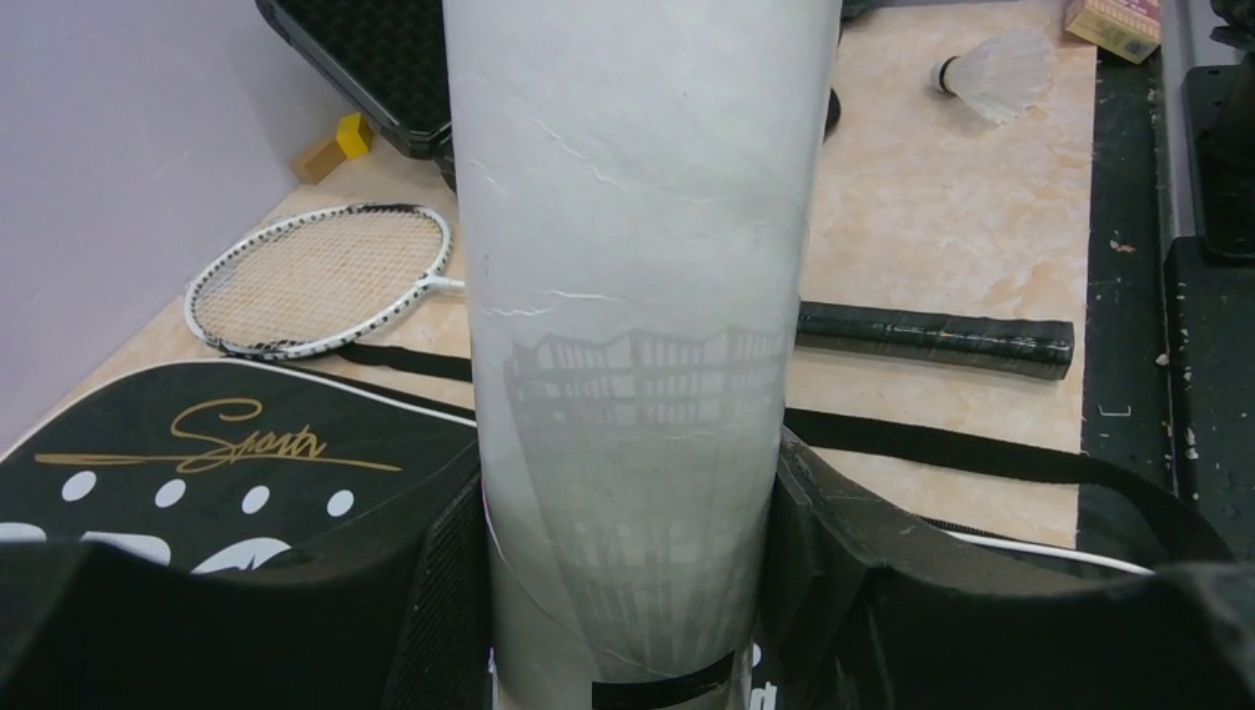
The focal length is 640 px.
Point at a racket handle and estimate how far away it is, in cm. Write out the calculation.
Location: (1026, 348)
Edges: (933, 362), (937, 314)
Span in the image = √((937 − 933)² + (362 − 314)²) = 48 px
Real span ≈ 2.6 cm
Distance = focal length × real span ÷ span in the image = 640 × 2.6 ÷ 48 = 34.7 cm
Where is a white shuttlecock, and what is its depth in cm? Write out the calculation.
Location: (995, 77)
Edges: (960, 98), (1053, 56)
Span in the image = √((1053 − 960)² + (98 − 56)²) = 102 px
Real span ≈ 7.2 cm
Distance = focal length × real span ÷ span in the image = 640 × 7.2 ÷ 102 = 45.2 cm
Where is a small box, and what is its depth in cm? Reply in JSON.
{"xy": [1118, 33], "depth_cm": 50.1}
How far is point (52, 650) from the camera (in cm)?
3.4
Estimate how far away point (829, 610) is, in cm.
7.9
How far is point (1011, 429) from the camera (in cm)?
31.6
